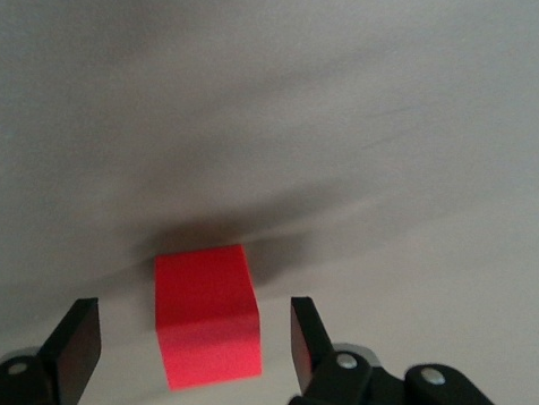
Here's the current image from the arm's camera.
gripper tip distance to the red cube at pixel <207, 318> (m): 0.021
